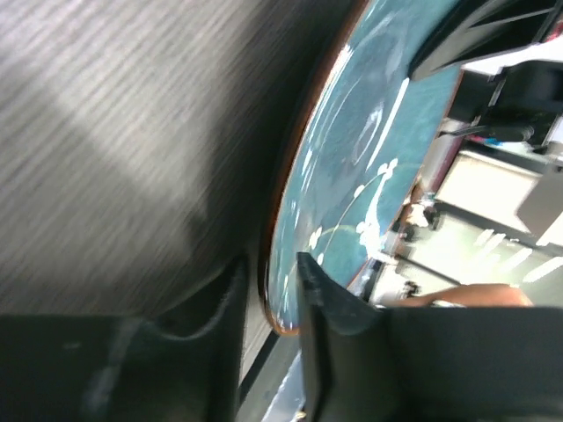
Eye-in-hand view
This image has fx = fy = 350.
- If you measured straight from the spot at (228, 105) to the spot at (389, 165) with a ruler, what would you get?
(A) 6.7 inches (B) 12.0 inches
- A
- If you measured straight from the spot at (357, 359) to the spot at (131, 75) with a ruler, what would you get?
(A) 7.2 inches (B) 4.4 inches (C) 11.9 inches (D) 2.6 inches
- D
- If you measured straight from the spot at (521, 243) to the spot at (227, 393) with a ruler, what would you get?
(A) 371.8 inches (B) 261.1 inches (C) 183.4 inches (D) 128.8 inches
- C
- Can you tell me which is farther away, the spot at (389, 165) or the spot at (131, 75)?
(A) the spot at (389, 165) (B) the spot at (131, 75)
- A
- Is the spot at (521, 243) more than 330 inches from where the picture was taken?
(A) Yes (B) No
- B
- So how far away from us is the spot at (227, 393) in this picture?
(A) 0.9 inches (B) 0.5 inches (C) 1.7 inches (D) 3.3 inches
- D
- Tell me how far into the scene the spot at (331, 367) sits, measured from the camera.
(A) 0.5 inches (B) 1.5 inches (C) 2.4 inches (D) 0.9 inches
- C
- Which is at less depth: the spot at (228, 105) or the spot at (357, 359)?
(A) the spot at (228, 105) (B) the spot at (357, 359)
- B
